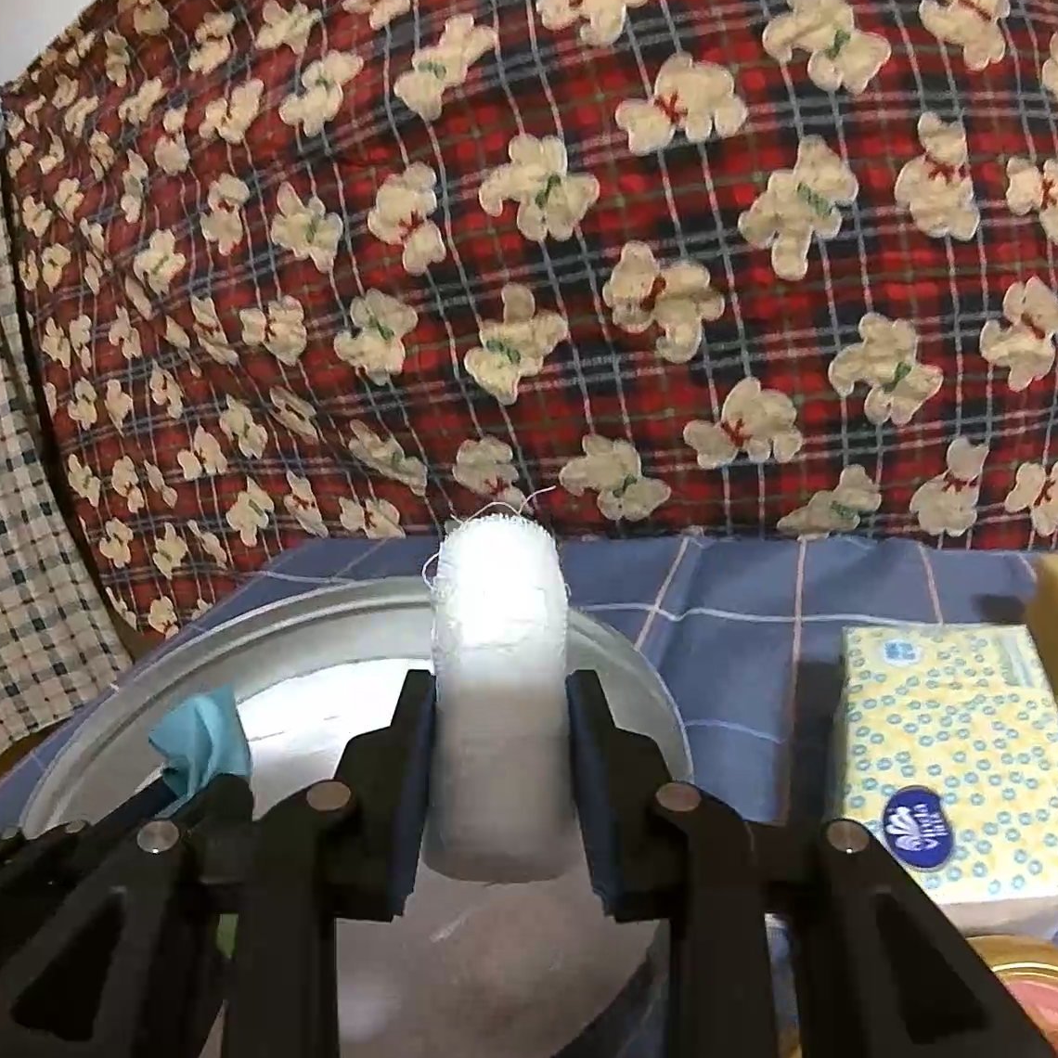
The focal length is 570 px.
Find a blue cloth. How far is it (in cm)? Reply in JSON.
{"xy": [751, 588], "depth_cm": 32.9}
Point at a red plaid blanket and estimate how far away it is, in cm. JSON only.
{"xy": [584, 226], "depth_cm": 30.5}
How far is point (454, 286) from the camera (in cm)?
36.0
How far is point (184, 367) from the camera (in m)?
0.562
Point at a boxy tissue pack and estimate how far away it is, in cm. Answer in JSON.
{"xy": [964, 765], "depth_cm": 12.2}
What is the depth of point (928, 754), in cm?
13.3
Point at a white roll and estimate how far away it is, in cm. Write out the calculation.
Location: (500, 644)
Opposite edges: (437, 698), (566, 698)
Apparent span = 566 - 437 = 129 px
True span ≈ 2.6 cm
Depth = focal length × true span / apparent span = 570 × 2.6 / 129 = 11.5 cm
